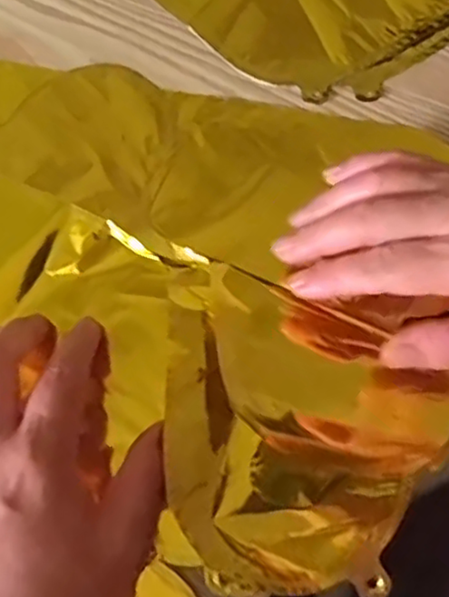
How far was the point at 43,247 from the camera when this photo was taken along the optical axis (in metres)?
0.350

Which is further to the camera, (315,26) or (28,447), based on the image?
(315,26)

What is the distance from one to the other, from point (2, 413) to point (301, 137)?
0.666 feet

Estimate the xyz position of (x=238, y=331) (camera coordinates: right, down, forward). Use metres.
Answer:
(0.007, 0.014, 0.315)

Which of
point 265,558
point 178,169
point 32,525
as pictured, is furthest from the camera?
point 178,169

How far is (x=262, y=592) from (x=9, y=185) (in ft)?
0.761

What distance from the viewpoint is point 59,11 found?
0.397 meters

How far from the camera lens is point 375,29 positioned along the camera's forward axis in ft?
1.242

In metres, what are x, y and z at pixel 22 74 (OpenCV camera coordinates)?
(-0.116, -0.129, 0.382)

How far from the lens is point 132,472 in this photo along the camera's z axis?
0.297 metres

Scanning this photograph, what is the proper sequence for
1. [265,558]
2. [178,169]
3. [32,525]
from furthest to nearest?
[178,169], [265,558], [32,525]

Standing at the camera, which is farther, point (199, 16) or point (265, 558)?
point (199, 16)

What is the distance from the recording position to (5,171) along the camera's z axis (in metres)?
0.361

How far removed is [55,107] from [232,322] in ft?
0.544

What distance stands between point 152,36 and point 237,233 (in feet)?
0.453

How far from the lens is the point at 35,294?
0.345 meters

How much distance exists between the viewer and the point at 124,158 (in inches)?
14.33

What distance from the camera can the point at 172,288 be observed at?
336mm

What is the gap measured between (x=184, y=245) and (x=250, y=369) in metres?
0.076

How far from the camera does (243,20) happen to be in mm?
384

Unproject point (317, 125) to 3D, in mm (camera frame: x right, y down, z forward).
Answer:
(52, -96, 362)

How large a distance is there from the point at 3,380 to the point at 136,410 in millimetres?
65

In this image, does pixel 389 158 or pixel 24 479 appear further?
pixel 389 158
